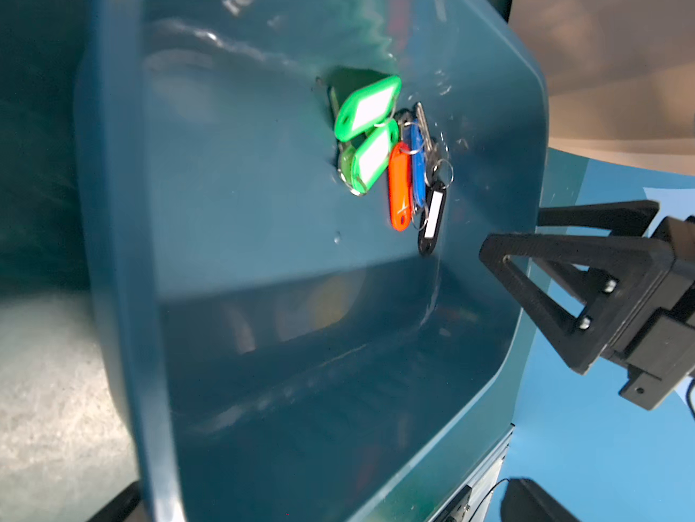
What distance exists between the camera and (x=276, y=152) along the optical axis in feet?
0.51

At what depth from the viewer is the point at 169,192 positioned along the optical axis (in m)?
0.13

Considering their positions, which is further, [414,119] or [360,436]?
[414,119]

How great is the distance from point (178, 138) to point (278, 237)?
2.30 inches

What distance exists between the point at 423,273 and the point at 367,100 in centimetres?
13.9

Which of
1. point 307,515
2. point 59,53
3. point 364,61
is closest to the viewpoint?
point 59,53

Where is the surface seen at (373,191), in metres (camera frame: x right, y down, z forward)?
(0.015, -0.036, 0.208)

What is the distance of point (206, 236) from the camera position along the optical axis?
0.14 metres

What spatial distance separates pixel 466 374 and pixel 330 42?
0.620ft

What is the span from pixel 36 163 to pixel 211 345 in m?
0.09

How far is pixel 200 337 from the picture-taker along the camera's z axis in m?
0.15

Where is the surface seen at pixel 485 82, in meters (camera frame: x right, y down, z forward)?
(0.073, -0.087, 0.196)

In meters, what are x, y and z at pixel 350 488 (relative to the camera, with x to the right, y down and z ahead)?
(0.001, 0.088, 0.146)

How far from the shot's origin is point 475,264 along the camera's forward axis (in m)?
0.26

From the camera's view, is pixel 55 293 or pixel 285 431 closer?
pixel 55 293

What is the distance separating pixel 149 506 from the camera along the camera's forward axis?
7.8 centimetres

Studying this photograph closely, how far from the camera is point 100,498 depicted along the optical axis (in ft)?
0.46

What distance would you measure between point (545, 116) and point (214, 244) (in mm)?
192

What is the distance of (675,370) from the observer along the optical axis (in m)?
0.16

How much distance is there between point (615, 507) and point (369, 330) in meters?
0.70

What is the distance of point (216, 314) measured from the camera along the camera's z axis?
153 millimetres

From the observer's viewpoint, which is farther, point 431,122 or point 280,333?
point 431,122

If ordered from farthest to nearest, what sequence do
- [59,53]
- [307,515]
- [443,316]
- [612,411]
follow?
[612,411] > [443,316] > [307,515] > [59,53]
